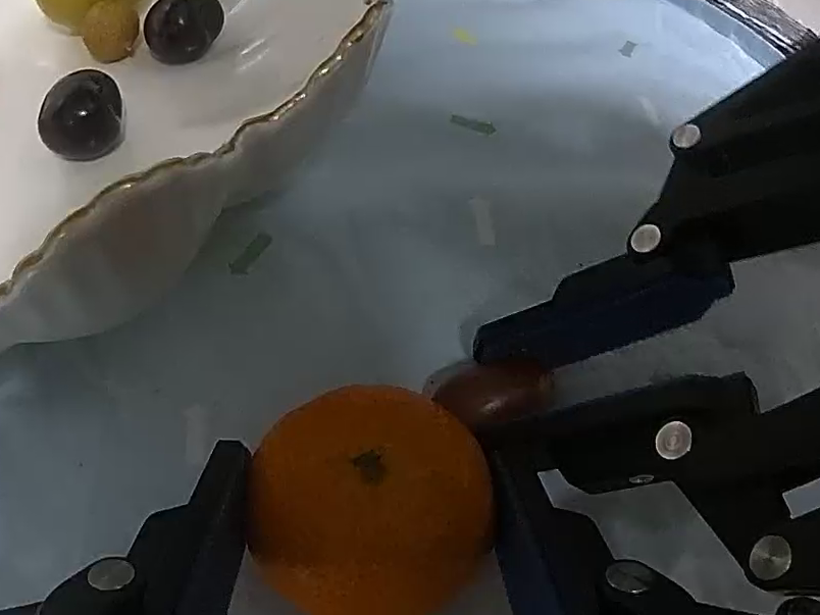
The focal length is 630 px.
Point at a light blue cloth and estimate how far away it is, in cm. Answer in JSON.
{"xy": [498, 155], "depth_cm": 19.3}
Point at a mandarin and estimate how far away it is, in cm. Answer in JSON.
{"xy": [367, 496], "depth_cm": 9.6}
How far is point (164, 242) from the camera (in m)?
0.109
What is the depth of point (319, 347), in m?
0.149
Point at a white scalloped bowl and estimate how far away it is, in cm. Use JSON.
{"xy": [5, 243], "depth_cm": 15.9}
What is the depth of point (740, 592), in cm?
11.5
